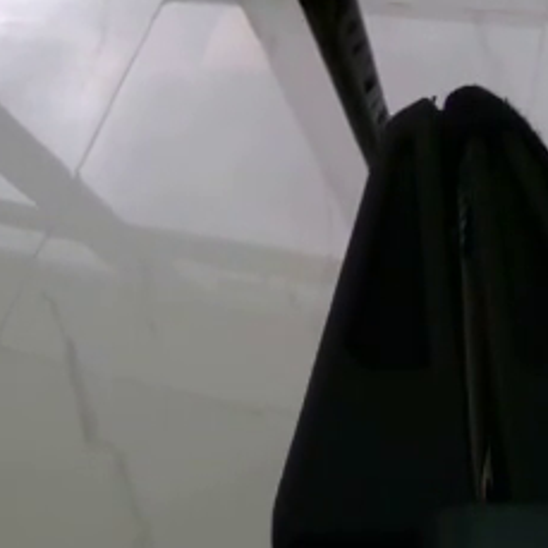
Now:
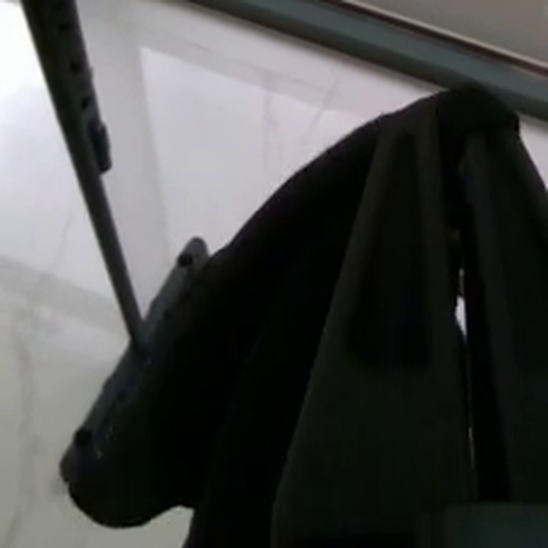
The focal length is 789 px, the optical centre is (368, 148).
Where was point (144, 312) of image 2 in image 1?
hidden
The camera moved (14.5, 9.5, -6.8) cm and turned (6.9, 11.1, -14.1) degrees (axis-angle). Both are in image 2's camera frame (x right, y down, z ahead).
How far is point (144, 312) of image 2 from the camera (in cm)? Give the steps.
Same point in image 1: hidden, so can't triangulate
Depth by eye ≈ 127.4 cm
